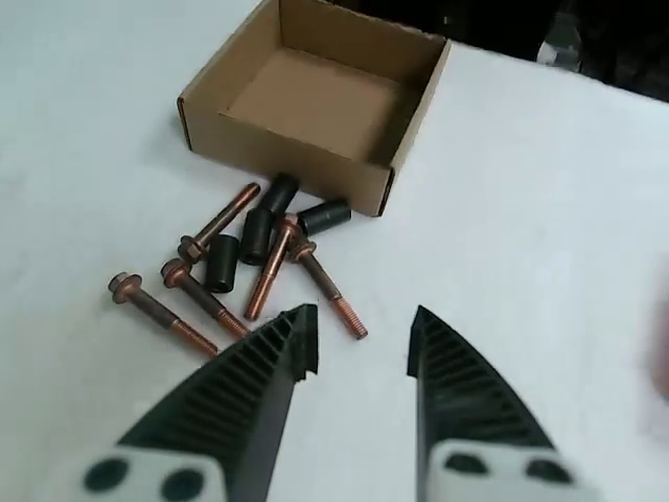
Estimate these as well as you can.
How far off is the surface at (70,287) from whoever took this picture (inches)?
Somewhere near 11.1 in.
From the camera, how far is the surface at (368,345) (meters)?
0.281 m.
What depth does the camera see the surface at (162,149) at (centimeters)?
The depth is 34.1 cm.
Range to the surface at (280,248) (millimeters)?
Roughly 296 mm.
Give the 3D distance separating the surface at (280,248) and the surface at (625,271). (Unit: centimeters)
Best guess: 23.5 cm.
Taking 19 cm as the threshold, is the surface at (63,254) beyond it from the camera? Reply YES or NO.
YES
